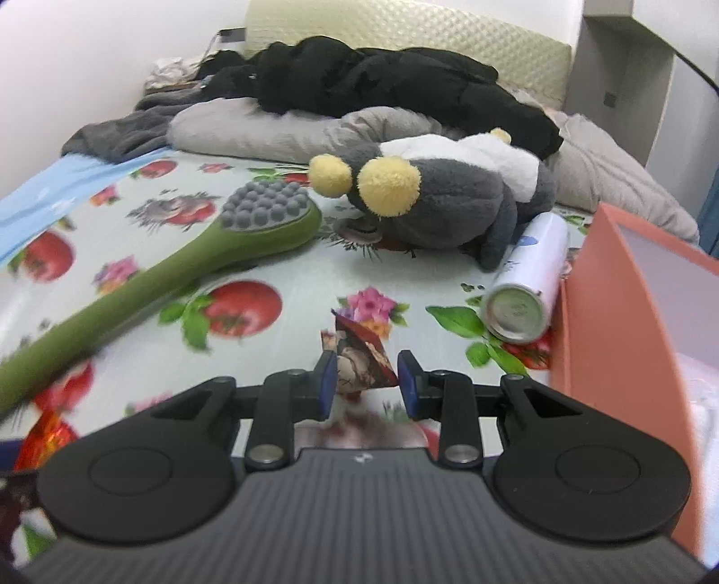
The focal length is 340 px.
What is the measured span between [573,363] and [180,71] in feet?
6.370

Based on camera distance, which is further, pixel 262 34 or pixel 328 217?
pixel 262 34

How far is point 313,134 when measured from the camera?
1.674ft

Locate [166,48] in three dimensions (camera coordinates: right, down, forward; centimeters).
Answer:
(-108.0, -126.1, 124.8)

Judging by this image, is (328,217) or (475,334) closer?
(475,334)

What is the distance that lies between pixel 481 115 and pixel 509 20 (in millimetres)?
1602

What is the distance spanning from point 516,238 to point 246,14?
6.462ft

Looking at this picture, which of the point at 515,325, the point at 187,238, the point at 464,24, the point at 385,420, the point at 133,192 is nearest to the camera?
the point at 385,420

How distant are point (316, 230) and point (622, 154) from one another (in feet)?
3.485

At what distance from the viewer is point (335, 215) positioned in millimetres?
392

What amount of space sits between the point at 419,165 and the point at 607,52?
83.63 inches

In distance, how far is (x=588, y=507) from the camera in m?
0.038

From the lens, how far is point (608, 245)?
0.196 meters

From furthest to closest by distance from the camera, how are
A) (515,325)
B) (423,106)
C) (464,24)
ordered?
(464,24) > (423,106) > (515,325)

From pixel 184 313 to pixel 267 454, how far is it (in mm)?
226

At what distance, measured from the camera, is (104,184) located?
1.340ft

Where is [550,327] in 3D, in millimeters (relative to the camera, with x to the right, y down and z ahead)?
(176, 45, 279)

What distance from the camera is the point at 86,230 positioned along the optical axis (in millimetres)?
300

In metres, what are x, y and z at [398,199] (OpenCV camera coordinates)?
(0.027, -0.064, 0.258)

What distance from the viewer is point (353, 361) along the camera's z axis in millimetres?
154

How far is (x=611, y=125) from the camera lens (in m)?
1.491

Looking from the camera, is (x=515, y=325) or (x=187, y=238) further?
(x=187, y=238)

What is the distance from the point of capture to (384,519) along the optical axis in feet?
0.141
